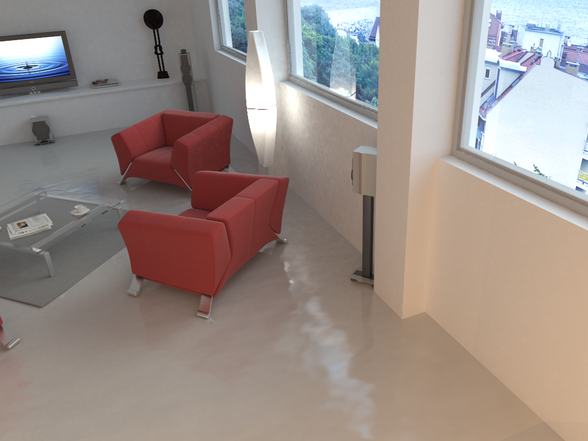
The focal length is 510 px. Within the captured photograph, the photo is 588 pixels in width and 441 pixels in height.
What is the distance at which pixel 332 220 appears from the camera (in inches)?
198

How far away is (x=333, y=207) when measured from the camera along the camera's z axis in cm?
492

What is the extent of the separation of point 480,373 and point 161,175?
4.07 meters

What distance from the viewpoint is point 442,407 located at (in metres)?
2.96

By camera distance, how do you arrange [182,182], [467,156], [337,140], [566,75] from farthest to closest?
[182,182]
[337,140]
[467,156]
[566,75]

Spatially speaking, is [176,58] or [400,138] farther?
[176,58]

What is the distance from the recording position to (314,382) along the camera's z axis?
125 inches

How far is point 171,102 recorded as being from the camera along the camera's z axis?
884cm

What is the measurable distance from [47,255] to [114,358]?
4.64 feet

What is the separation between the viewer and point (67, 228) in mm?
4650

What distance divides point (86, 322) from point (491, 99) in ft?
10.5

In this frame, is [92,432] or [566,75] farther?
[92,432]

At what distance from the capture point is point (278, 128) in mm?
5772

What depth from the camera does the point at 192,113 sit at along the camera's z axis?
20.9 feet

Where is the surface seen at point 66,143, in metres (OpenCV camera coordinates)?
(-3.57, -1.22, 8.01)

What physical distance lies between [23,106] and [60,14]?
5.31 ft

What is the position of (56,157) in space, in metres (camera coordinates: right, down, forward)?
(-3.45, -0.91, 7.40)

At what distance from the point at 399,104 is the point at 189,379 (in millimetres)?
2181

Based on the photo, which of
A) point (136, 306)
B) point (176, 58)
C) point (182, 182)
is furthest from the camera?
point (176, 58)

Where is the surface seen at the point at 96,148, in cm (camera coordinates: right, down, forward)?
(-298, -109, 770)

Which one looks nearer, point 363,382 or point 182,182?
point 363,382

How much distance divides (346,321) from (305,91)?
2.44 metres

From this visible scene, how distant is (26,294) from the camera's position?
4.22m
